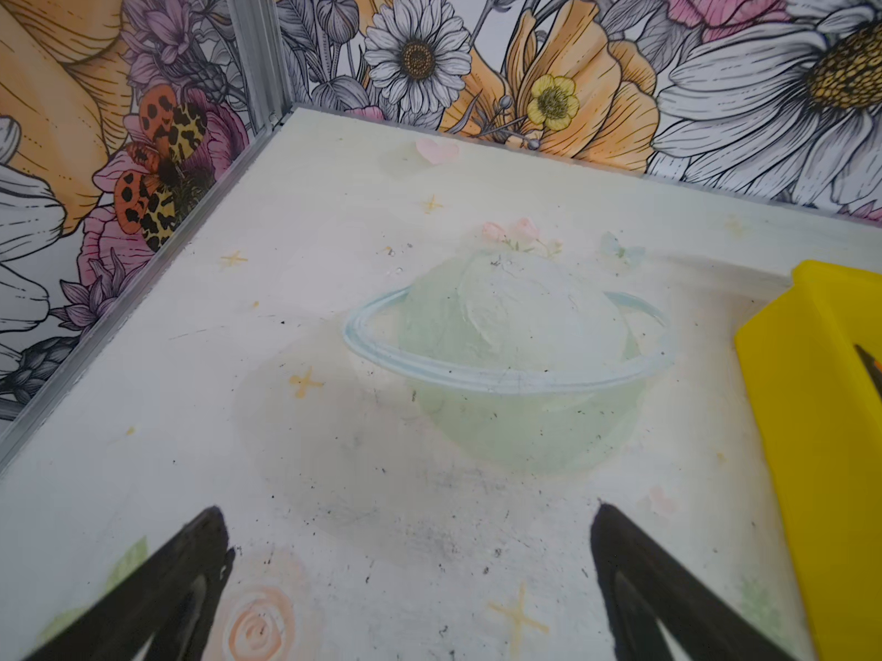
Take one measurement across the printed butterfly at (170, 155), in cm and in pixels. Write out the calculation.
Physical size ≈ 14.0 cm
Edges: (145, 239), (186, 104)
Size in pixels = √((186 − 145)² + (239 − 104)²) = 141 px
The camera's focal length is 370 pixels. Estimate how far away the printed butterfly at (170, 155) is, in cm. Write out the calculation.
Depth = focal length × physical size / size in pixels = 370 × 14.0 / 141 = 36.7 cm
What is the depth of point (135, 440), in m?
0.240
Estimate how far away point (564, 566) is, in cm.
21.6
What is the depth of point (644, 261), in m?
0.363
